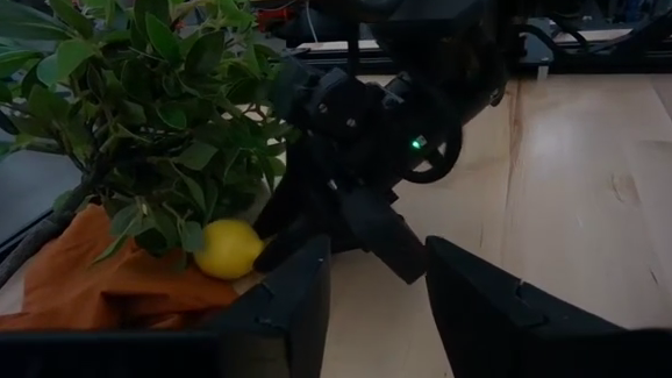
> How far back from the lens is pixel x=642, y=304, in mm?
209 millimeters
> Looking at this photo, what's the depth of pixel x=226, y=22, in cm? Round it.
22 centimeters
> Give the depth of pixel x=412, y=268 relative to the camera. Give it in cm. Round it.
20 centimeters
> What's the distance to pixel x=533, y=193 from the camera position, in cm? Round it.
30 centimeters
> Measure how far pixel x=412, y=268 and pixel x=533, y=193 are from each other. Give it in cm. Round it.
16 centimeters
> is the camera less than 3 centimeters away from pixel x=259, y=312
no
